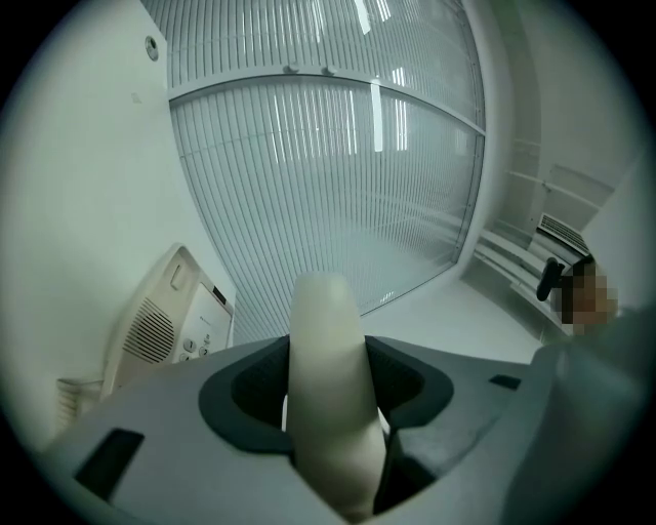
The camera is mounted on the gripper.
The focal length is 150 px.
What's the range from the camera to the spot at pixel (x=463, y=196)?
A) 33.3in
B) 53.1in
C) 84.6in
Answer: A) 33.3in
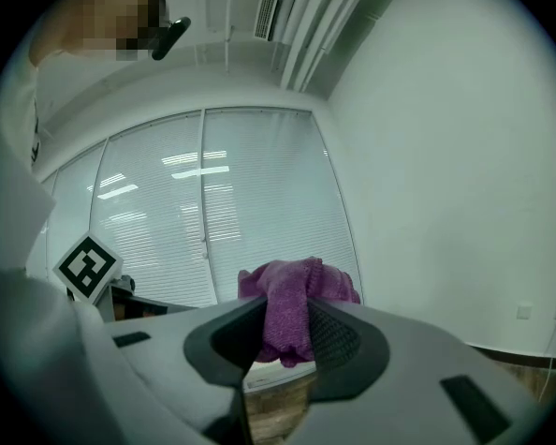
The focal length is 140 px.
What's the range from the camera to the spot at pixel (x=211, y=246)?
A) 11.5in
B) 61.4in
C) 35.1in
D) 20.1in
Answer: C) 35.1in
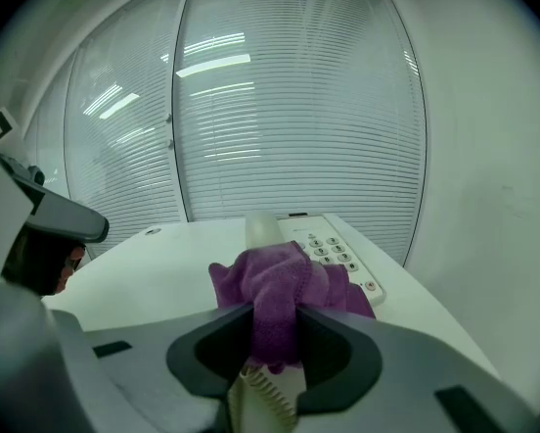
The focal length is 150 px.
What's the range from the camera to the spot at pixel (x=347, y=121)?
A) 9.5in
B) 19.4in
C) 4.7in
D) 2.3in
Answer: B) 19.4in
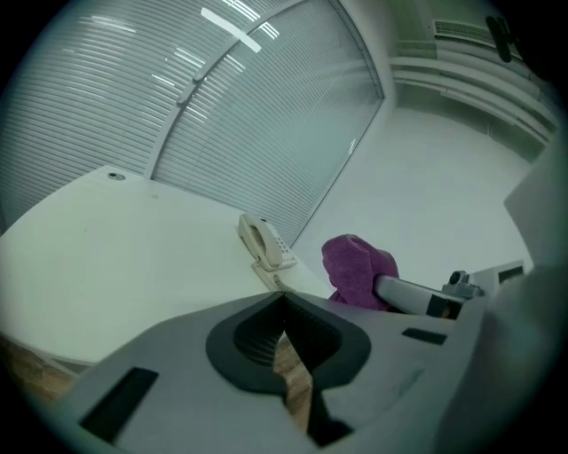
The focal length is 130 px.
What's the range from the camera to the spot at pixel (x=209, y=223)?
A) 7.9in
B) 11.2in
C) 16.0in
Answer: C) 16.0in
